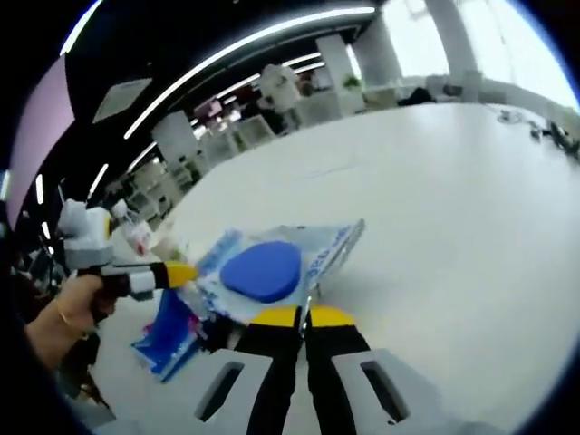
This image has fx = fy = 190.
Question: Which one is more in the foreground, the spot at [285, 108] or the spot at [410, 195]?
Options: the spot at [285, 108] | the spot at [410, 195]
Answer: the spot at [410, 195]

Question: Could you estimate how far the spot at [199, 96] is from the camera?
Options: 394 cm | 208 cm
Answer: 394 cm

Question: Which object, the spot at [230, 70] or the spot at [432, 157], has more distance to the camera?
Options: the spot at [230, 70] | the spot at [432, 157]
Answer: the spot at [230, 70]

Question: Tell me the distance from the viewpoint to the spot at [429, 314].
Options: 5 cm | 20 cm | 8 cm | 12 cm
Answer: 12 cm

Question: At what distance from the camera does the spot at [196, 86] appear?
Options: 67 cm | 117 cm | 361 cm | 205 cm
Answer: 361 cm

